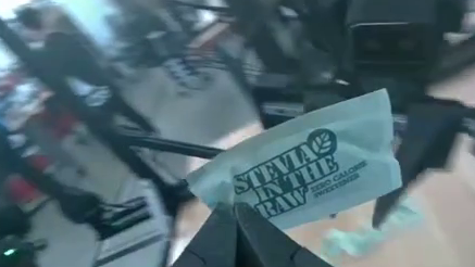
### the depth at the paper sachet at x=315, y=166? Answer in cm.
Looks like 10.8 cm.

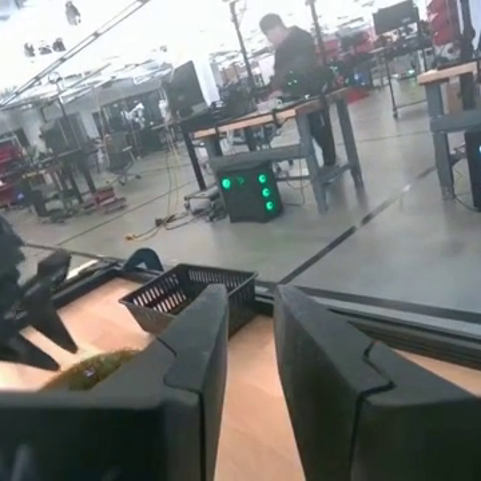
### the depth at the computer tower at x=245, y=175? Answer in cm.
Looks like 382.4 cm.

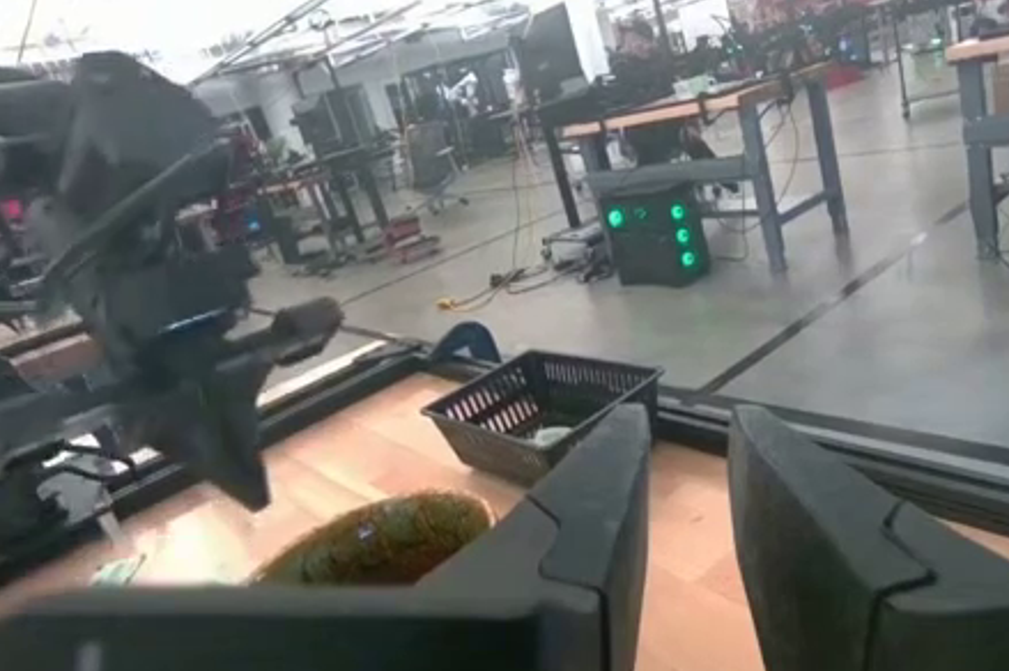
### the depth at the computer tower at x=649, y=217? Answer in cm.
Looks like 384.2 cm.

